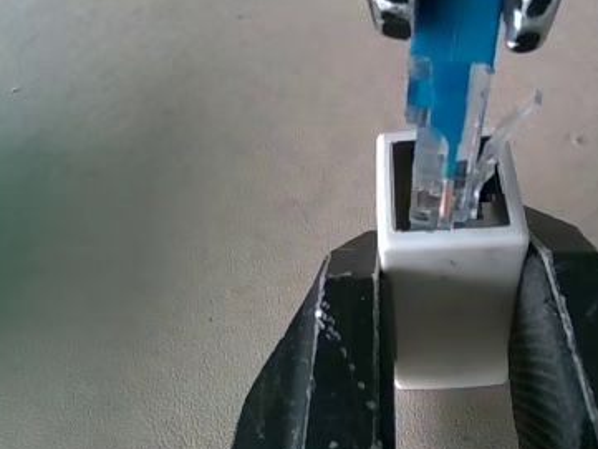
Estimate depth: point <469, 70>. In cm, please. Format: JSON
Answer: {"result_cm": 6.6}
How much further away from here is point <81, 401> than point <565, 231>? In cm, please. Format: JSON
Answer: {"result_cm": 3.3}
What's the camera's distance to point <93, 121>? In cm, please. Format: JSON
Answer: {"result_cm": 16.1}
